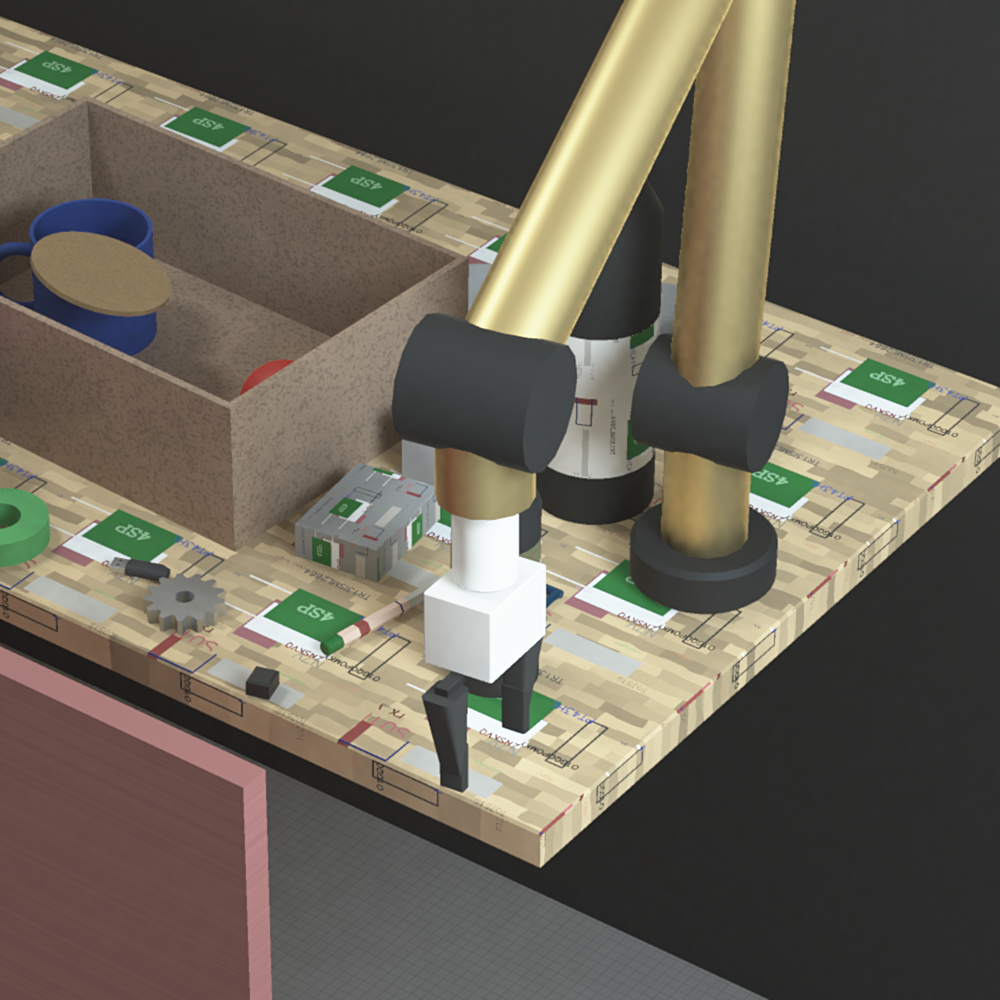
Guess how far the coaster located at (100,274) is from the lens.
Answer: about 10.0 feet
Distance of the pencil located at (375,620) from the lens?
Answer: about 9.4 feet
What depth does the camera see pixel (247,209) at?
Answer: about 10.4 feet
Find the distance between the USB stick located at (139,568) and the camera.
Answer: about 9.6 feet
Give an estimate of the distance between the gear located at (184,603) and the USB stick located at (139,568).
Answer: about 0.2 feet
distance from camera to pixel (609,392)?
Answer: about 9.6 feet
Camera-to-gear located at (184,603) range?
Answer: about 9.5 feet
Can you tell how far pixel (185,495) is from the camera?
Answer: about 9.7 feet
